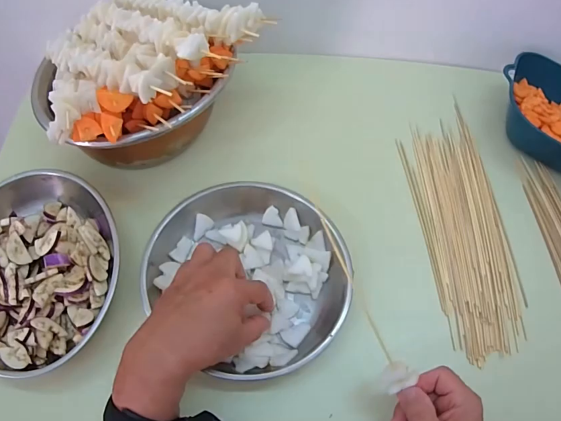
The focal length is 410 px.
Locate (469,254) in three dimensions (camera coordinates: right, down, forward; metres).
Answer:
(0.226, 0.054, 0.459)

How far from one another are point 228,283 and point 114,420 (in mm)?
156

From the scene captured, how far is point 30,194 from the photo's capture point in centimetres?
52.6

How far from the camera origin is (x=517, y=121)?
0.512m

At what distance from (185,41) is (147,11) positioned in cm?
13.2

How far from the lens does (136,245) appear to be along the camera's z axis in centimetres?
42.2

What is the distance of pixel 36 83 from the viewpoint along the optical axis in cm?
44.1

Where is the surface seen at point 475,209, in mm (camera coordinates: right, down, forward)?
(247, 0, 487)

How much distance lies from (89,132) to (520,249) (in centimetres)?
59.0

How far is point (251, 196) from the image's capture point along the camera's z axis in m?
0.504

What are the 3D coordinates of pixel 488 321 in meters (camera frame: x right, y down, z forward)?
(0.233, 0.129, 0.416)

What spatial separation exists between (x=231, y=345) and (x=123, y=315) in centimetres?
11.9

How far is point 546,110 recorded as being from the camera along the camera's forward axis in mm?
539

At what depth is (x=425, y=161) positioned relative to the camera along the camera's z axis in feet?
1.736

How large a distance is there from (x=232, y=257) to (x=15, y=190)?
37.5cm

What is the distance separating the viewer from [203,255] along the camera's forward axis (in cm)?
38.3

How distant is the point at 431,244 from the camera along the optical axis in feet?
1.537
